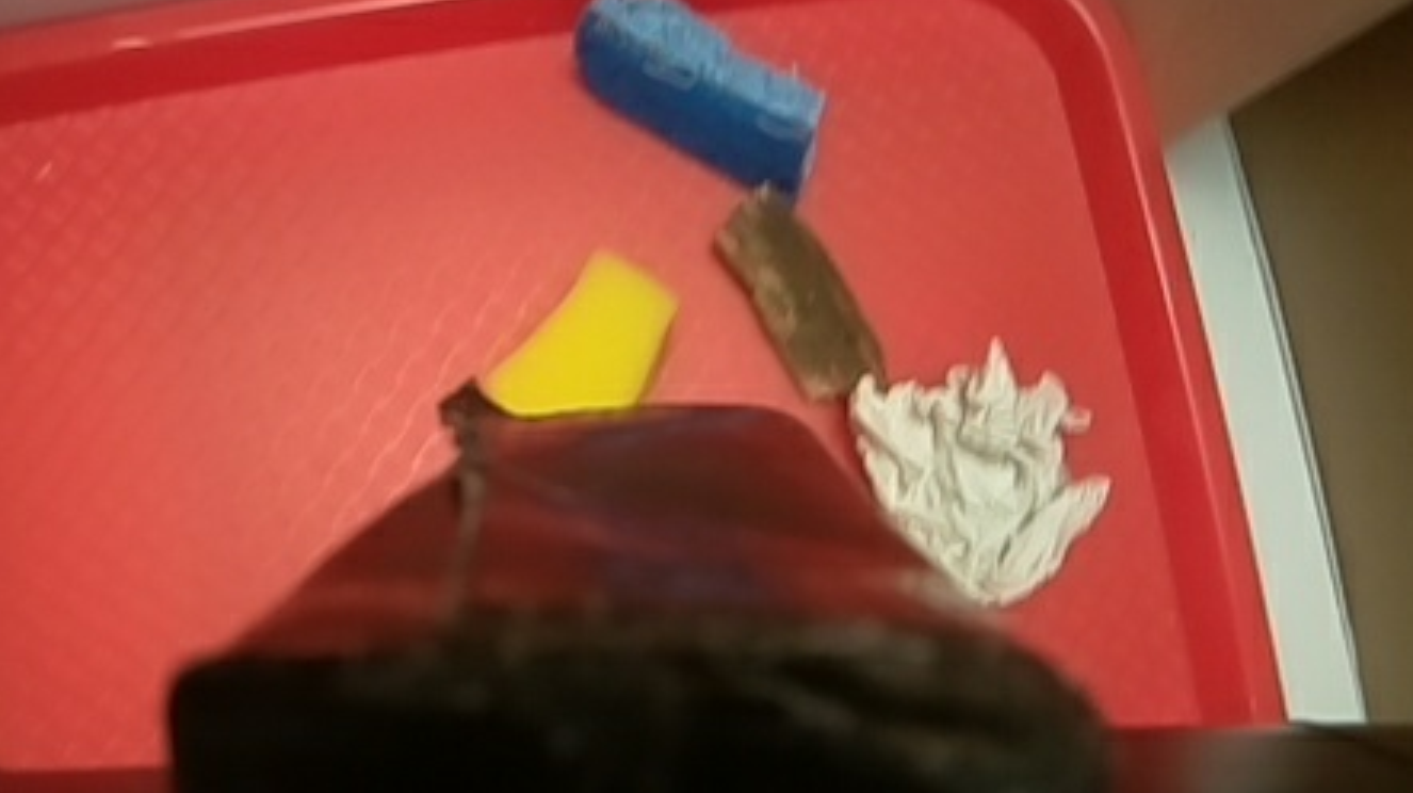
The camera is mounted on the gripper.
(1) gripper aperture needed for the blue sponge? Roughly is fine.
Solution: about 0.03 meters
(2) how long is the thing, the blue sponge
Roughly is fine.
Solution: about 0.07 meters
